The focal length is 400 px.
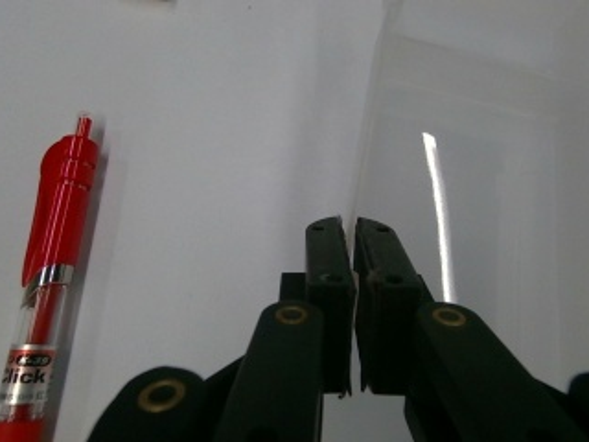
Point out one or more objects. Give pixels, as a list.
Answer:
- clear box [516,185]

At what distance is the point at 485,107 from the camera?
0.391ft

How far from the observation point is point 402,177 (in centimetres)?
10.6

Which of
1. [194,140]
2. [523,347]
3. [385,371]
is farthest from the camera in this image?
[194,140]

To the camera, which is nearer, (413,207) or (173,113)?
(413,207)

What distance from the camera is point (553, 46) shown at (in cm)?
13.7

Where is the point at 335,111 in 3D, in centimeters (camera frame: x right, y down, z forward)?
(1.7, -4.3, 15.8)

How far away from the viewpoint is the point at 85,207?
0.440 feet

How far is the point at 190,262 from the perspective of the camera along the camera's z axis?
0.136 m

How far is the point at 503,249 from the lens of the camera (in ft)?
0.328

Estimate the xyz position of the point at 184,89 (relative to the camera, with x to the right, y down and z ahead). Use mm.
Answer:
(-42, -51, 156)

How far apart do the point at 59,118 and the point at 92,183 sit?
0.097ft

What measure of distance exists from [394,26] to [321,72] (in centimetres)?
4.3

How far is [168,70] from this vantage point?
6.21 inches

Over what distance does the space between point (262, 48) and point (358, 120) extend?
0.050m

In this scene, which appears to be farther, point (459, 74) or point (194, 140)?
point (194, 140)

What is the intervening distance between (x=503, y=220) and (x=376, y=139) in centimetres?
4.1

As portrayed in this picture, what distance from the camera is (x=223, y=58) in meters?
0.162
